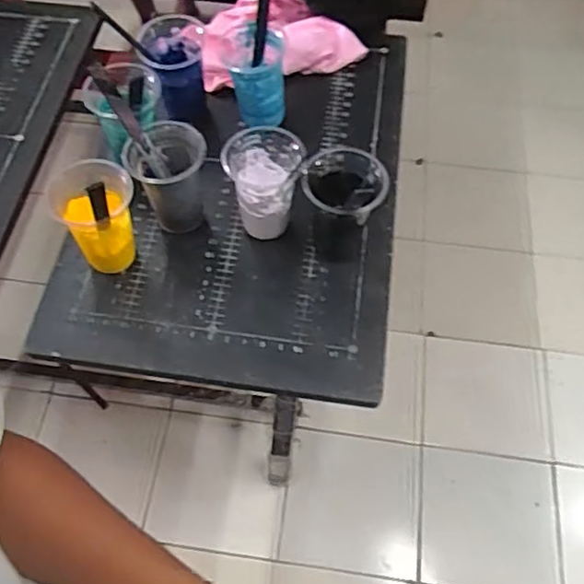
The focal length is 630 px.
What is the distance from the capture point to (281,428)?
46.20 inches

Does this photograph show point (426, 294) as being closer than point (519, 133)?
Yes

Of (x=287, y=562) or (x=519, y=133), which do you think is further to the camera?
(x=519, y=133)

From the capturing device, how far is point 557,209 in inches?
69.51

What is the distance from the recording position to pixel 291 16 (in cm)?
95.6

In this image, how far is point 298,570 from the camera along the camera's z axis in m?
1.313

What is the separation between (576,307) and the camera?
162.9cm

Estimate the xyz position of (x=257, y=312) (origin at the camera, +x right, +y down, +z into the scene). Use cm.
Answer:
(-4.0, 2.4, 71.4)

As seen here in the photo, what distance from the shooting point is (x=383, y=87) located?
2.922 ft

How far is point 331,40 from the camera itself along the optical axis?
3.048 feet

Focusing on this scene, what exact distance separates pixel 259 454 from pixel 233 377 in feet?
2.590

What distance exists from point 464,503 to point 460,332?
43.5cm

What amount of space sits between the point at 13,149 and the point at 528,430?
1.238 m

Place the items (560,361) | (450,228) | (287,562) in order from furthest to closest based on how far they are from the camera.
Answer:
(450,228) → (560,361) → (287,562)

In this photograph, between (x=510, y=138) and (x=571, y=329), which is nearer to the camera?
(x=571, y=329)

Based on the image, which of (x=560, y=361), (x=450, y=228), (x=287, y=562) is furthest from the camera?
(x=450, y=228)

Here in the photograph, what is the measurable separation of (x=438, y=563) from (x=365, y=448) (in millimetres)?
282

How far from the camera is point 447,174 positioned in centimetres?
183.0

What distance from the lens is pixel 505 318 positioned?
163.0 cm

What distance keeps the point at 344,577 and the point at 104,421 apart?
633 mm

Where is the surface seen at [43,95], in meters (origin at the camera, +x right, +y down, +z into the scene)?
(-0.347, -0.275, 0.871)

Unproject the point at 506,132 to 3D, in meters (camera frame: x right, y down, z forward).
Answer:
(0.636, -0.475, 1.909)

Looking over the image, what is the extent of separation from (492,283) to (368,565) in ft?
2.589
